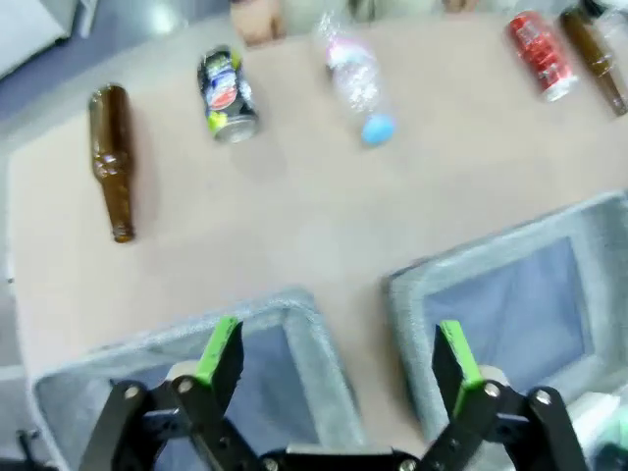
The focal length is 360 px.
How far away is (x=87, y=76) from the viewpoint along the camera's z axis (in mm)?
1332

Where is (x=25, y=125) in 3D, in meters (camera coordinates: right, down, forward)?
(-1.467, -0.586, 1.303)

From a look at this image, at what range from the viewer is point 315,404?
32.9cm

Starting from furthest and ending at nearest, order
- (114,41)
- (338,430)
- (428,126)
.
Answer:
(114,41) → (428,126) → (338,430)

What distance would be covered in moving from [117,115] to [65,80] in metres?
1.554

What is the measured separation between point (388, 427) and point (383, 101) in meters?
0.365

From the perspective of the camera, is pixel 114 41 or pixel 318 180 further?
pixel 114 41

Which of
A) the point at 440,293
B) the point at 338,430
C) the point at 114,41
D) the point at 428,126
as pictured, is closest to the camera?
the point at 338,430

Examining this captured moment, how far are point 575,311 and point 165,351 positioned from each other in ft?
1.500

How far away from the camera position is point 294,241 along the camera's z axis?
36.9 cm

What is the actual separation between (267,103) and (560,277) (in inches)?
16.05

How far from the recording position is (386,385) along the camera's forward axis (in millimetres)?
343

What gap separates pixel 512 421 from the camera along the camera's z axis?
82 millimetres

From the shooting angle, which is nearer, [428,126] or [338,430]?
[338,430]

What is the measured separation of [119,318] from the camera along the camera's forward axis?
35.5 cm

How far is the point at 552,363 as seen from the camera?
1.118 ft

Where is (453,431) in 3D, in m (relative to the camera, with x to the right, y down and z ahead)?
(0.036, 0.049, 0.078)

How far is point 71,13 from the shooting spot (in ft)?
4.404

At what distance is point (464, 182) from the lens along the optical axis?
378mm

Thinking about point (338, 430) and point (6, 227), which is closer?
point (338, 430)

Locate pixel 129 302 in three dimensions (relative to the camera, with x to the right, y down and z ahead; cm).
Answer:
(-20.8, 6.9, 35.8)

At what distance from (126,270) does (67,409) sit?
171 mm

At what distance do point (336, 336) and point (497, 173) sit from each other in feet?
0.871
